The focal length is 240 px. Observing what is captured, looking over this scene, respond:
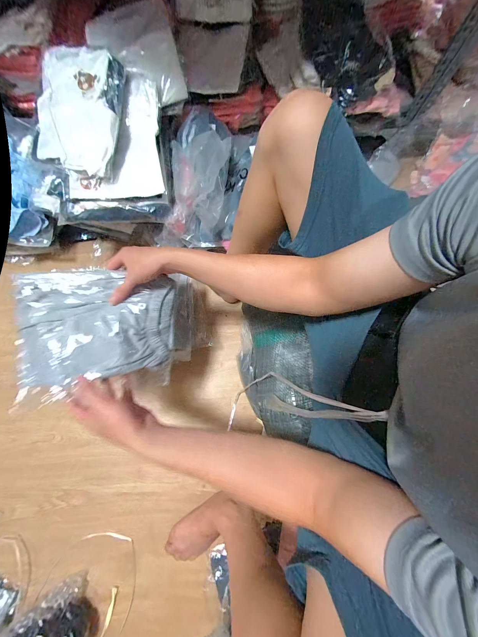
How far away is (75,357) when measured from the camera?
0.371 meters

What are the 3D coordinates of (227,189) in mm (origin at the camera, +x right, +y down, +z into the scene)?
(-31, -337, 615)

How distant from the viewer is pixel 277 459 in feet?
1.007

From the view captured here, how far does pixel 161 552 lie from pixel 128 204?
0.815 m

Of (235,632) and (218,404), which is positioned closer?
(235,632)

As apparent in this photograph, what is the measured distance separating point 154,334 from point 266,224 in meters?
0.292

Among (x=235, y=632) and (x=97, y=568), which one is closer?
(x=235, y=632)

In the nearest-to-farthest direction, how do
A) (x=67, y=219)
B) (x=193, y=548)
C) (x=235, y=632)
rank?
(x=235, y=632), (x=193, y=548), (x=67, y=219)

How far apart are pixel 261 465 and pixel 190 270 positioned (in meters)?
0.298

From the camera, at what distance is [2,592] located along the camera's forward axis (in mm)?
509

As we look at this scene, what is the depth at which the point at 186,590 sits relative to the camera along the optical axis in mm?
532

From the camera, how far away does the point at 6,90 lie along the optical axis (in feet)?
2.058

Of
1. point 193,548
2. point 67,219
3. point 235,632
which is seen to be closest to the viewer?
point 235,632

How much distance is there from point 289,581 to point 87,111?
944 mm

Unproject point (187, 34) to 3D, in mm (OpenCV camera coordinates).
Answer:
(-151, -822, 675)

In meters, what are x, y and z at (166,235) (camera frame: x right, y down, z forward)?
(-0.208, -0.237, 0.671)

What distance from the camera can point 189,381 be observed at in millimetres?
638

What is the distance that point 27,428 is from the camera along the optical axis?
0.603m

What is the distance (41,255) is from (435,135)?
4.217 feet

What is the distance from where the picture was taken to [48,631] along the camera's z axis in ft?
1.488

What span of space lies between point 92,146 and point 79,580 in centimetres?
96.1

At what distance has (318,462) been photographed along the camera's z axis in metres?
0.300

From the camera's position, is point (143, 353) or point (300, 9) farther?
point (300, 9)
